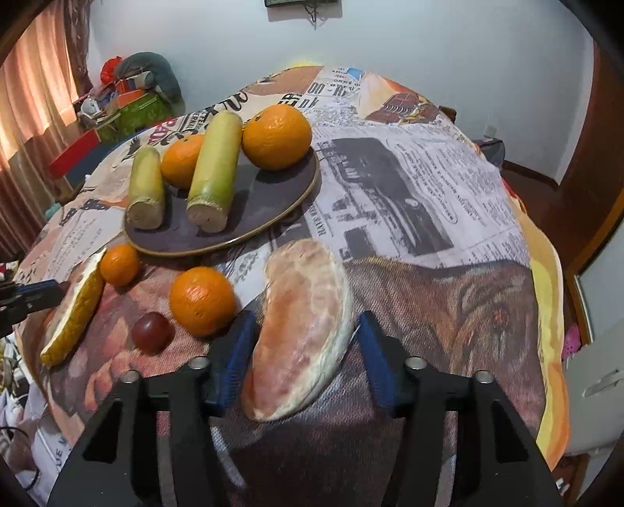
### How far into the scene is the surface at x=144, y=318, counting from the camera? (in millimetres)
112

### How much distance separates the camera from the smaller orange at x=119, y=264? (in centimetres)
13

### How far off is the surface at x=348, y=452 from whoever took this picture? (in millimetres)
81

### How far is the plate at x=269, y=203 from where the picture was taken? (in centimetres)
19

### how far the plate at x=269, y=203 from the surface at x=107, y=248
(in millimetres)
169

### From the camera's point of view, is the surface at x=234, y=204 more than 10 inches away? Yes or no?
No

